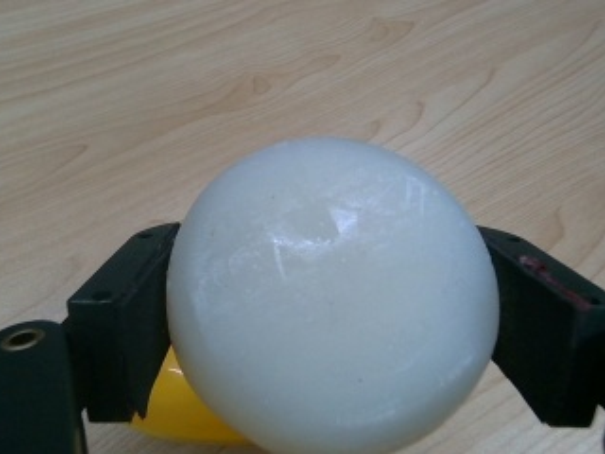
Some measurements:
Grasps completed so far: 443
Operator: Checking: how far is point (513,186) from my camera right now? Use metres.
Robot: about 0.231 m
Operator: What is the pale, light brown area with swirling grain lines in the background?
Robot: It is a flat surface with a wood-grain look.
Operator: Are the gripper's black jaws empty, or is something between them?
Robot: Something is held between the jaws.
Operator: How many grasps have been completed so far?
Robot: 443 grasps
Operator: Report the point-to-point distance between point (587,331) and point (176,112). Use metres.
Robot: about 0.216 m
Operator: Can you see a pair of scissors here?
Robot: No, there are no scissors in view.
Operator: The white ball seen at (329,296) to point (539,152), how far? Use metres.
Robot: about 0.226 m
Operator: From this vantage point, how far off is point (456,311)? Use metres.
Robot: about 0.075 m
